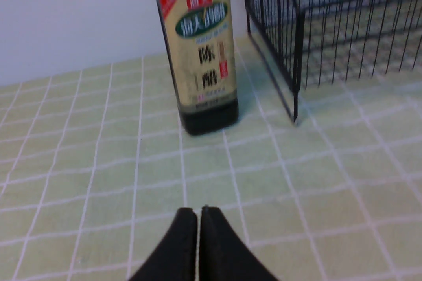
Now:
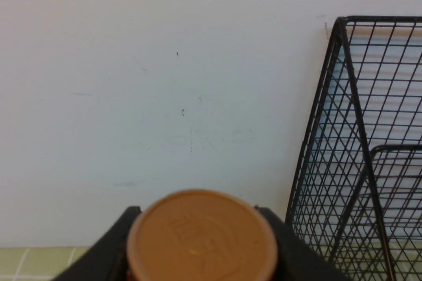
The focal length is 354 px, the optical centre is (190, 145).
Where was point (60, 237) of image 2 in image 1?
[95, 62]
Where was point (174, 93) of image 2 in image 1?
out of view
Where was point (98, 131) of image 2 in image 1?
out of view
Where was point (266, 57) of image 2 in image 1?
out of view
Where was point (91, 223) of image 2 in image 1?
[113, 46]
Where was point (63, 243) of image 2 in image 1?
[98, 66]
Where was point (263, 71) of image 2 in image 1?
out of view
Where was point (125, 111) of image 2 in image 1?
out of view
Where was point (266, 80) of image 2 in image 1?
out of view
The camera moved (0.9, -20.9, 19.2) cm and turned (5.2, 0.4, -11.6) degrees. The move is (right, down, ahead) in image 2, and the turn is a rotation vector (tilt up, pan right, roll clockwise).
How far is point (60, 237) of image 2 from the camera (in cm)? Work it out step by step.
Same point in image 1: (95, 62)
Lens distortion: small
Without the rotation = (95, 62) rotated by (-5.2, -0.4, 11.6) degrees = (109, 78)
Disparity in y = 78 - 237 = -159 px
Pixels from centre = 78 - 145 = -67 px
Depth = (focal length × move down - pixels from centre × move ahead) / disparity = (354 × (-20.9) - (-67) × 19.2) / (-159) = (-7398.6 - (-1286.4)) / (-159) = -6112.2 / (-159) = 38.4 cm
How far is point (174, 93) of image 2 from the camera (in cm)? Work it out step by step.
Same point in image 1: out of view, so can't triangulate
Estimated depth ≈ 29.6 cm
